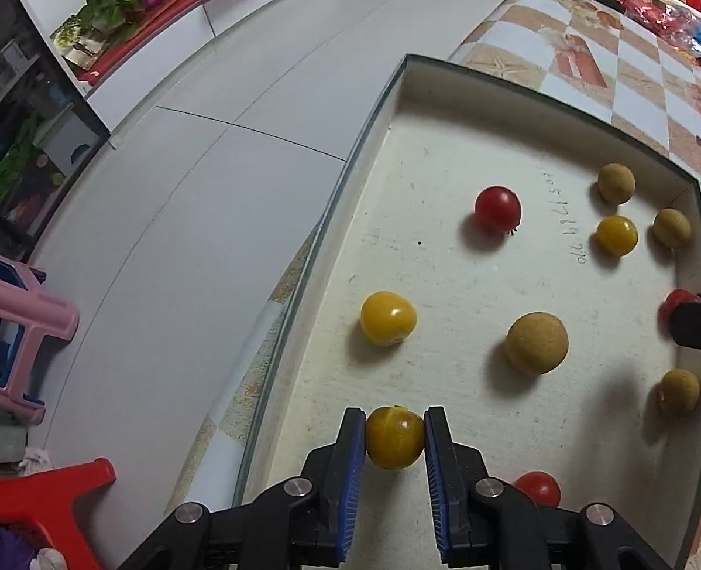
measured depth of the shallow cream tray near (507,89) - 174 mm.
farther from camera (the yellow cherry tomato near (395,438) vs pixel (288,140)) - Pixel (288,140).
true distance pixel (288,140) to the shallow cream tray near (507,89) - 870 mm.
distance from camera to pixel (244,456) - 112 mm.
pixel (270,260) observed depth - 820 mm.
pixel (618,159) depth (from camera) - 175 mm.
